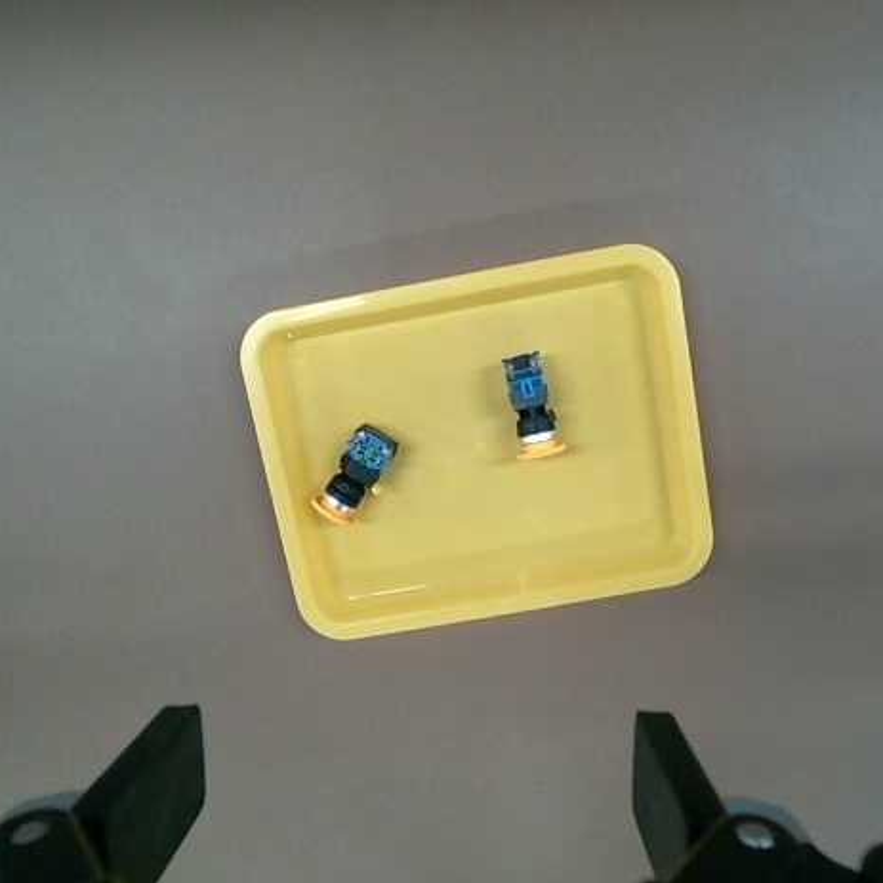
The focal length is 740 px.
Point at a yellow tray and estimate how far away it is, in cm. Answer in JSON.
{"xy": [662, 458], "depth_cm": 59.0}
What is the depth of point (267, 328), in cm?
55.2
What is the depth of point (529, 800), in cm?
64.3
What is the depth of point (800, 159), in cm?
54.8
